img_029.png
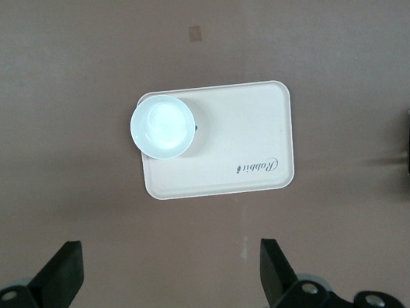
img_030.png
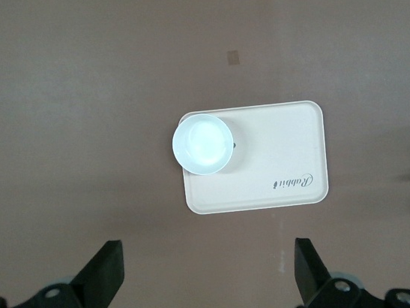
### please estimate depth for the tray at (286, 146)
Its depth is about 62.2 cm.

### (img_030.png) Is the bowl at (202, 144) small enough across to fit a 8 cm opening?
no

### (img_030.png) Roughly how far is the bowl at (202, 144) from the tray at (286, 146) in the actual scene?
About 17.9 cm apart.

